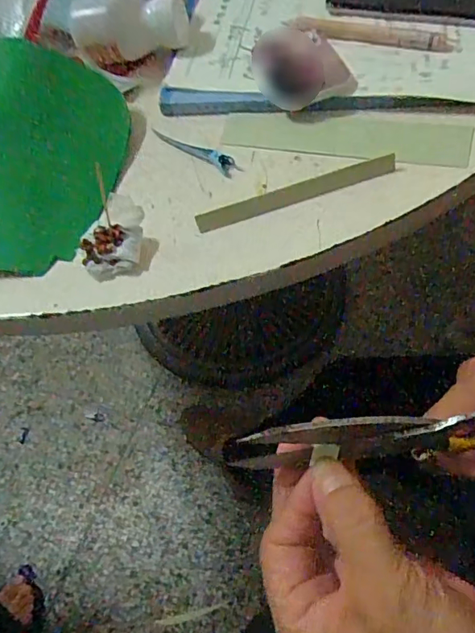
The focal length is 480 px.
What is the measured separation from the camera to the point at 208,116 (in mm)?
409

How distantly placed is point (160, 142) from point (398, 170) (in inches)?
7.33

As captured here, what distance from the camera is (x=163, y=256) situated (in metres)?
0.34

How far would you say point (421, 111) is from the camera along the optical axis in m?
0.37

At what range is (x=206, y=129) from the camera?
1.319 feet

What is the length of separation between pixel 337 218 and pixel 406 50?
0.17m

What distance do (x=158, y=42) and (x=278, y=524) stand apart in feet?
1.34

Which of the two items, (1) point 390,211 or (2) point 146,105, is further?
(2) point 146,105

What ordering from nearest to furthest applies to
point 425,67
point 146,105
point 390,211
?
point 390,211 → point 425,67 → point 146,105

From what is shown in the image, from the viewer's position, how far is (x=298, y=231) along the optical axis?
1.114ft

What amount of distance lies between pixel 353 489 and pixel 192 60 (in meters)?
0.38

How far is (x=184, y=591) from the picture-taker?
33.62 inches

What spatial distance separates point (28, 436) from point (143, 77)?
85.7 centimetres

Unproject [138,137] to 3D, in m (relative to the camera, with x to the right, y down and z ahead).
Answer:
(-0.078, -0.143, 0.414)

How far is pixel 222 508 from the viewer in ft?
3.05

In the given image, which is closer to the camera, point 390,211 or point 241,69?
point 390,211

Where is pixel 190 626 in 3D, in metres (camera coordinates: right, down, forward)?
(-0.082, 0.547, 0.821)

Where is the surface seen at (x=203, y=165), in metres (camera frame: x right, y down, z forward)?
(-0.024, -0.114, 0.382)

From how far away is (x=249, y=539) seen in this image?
2.912 ft

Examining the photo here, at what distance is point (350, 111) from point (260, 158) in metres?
0.08

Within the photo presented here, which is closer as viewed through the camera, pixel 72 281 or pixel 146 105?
pixel 72 281

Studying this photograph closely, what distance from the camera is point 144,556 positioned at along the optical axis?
0.90m

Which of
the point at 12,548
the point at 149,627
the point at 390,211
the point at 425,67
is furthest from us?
the point at 12,548
